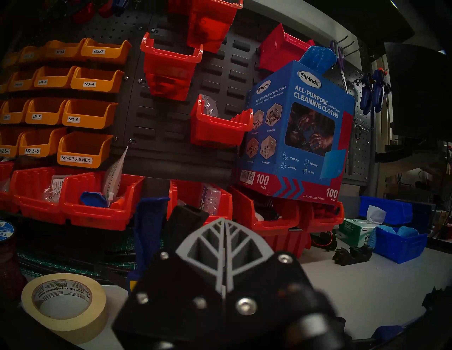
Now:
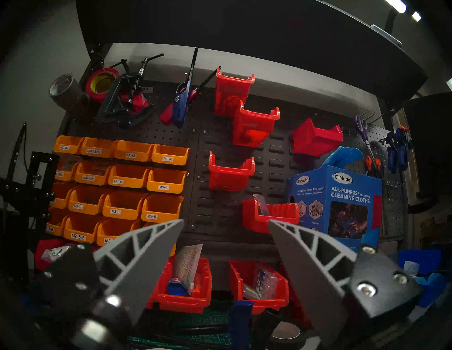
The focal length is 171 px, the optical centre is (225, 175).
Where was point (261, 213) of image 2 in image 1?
[206, 113]
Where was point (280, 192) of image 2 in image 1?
[239, 109]
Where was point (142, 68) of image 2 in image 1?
out of view
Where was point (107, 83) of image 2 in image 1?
out of view
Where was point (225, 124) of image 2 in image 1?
[181, 23]
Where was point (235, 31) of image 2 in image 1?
out of view
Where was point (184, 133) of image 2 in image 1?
[127, 31]
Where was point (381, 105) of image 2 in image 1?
[361, 49]
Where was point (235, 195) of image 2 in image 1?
[185, 107]
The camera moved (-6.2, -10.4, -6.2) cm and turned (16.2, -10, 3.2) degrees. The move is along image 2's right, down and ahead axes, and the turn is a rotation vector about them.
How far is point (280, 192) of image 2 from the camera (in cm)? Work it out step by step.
Same point in image 1: (239, 109)
Lens distortion: small
Without the rotation = (239, 109) rotated by (-16.2, 10, -3.2) degrees = (266, 158)
Parallax in y = 158 - 192 = -34 px
Pixels from centre = 158 - 175 = -17 px
Depth = (focal length * move down - pixels from centre * move ahead) / parallax = (171 * (-10.4) - (-17) * (-6.2)) / (-34) = (-1778.4 - 105.4) / (-34) = -1883.8 / (-34) = 55.4 cm
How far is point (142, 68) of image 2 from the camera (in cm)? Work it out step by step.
Same point in image 1: out of view, so can't triangulate
Depth: about 42.4 cm
